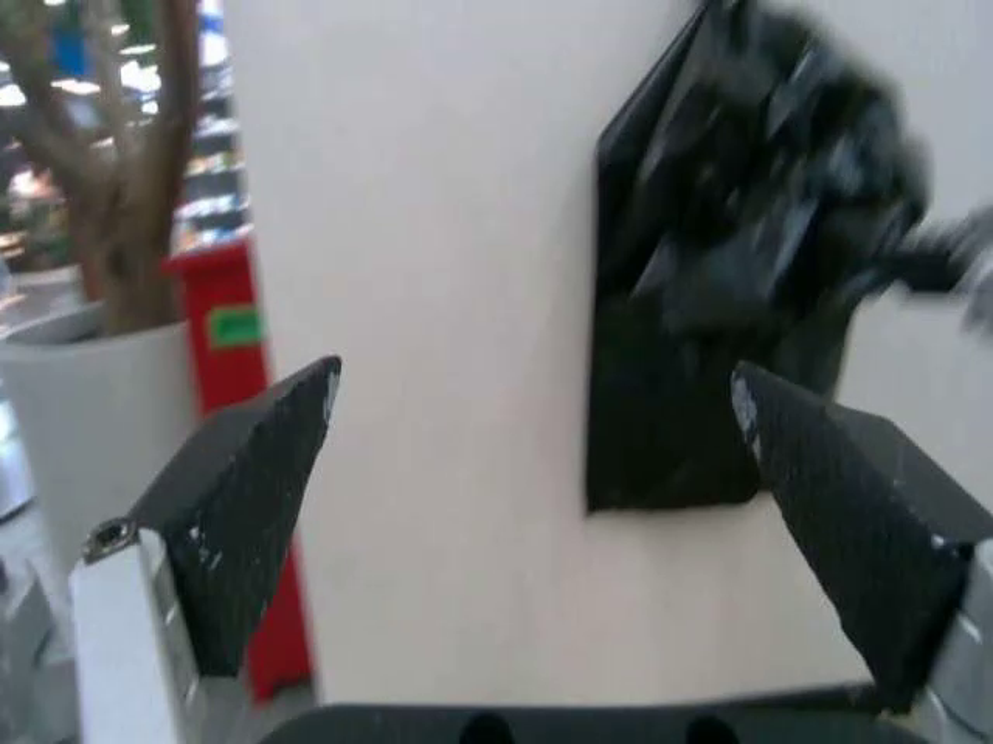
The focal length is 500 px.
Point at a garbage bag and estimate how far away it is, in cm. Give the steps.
Location: (764, 186)
Edges: (598, 159), (832, 388)
Apparent size = sqrt((832 - 598)**2 + (388 - 159)**2) = 327 px
True size ~ 35.3 cm
Distance = focal length * true size / apparent size = 500 * 35.3 / 327 = 54.0 cm
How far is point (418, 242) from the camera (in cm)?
57.6
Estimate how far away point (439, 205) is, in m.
0.568
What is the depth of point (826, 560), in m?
0.096
